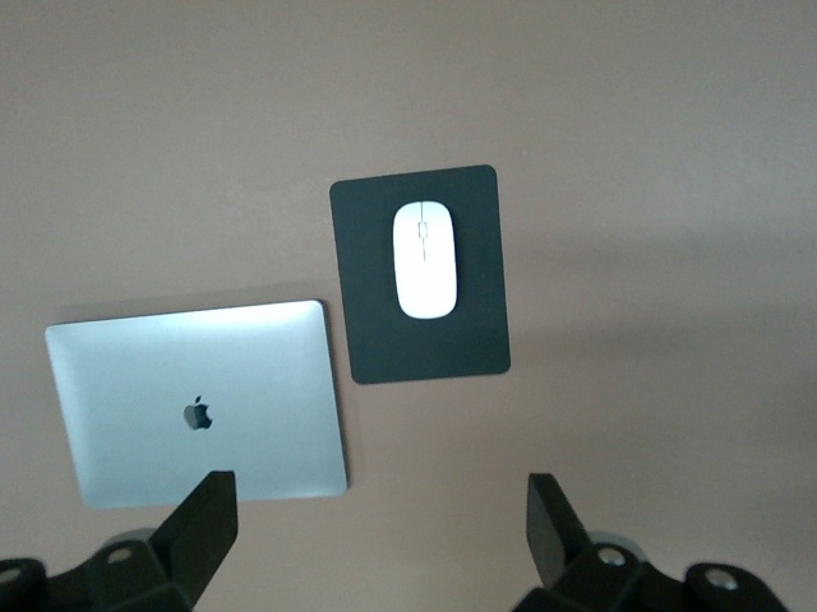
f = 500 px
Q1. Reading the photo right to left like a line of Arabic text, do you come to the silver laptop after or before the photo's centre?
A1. after

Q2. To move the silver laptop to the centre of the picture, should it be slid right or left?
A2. right

